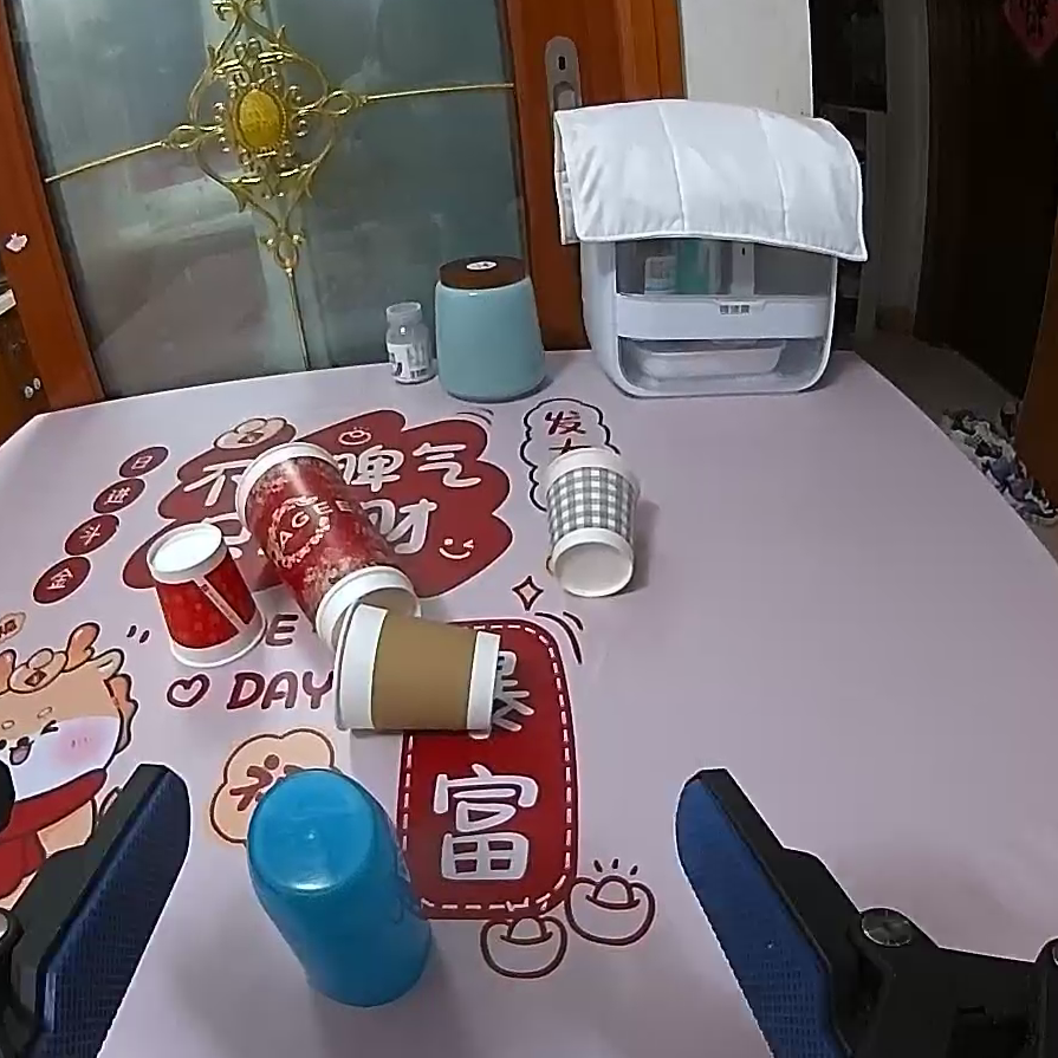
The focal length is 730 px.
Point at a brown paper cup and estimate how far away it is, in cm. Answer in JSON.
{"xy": [416, 683], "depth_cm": 38.0}
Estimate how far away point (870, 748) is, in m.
0.36
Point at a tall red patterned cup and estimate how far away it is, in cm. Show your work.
Position in the image: (325, 539)
Opposite edges: (272, 566), (362, 505)
Apparent span = √((362 − 272)² + (566 − 505)²) = 109 px
Actual span ≈ 7.2 cm
Depth = focal length × actual span / apparent span = 730 × 7.2 / 109 = 48.2 cm
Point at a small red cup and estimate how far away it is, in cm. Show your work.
Position in the image: (198, 598)
Opposite edges: (180, 525), (226, 661)
Apparent span = √((226 − 180)² + (661 − 525)²) = 144 px
Actual span ≈ 9.7 cm
Depth = focal length × actual span / apparent span = 730 × 9.7 / 144 = 49.2 cm
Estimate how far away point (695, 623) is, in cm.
45.7
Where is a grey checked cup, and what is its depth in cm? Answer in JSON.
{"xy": [591, 521], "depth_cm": 46.1}
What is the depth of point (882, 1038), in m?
0.06
